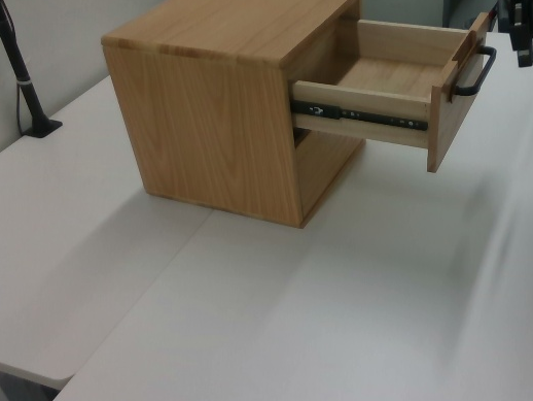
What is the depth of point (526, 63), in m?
0.986
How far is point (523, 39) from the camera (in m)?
0.936
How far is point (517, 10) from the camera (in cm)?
92.0
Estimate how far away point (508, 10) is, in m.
0.945
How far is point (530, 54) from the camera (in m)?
0.982
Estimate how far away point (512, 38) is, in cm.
93.7
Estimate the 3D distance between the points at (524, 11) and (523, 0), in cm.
1.6
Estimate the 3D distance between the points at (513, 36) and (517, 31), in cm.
1.3
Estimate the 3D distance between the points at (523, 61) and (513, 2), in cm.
10.6
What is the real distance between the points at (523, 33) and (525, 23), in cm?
1.9
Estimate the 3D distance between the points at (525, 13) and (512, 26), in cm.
3.1
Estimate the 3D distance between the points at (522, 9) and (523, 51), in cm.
7.7
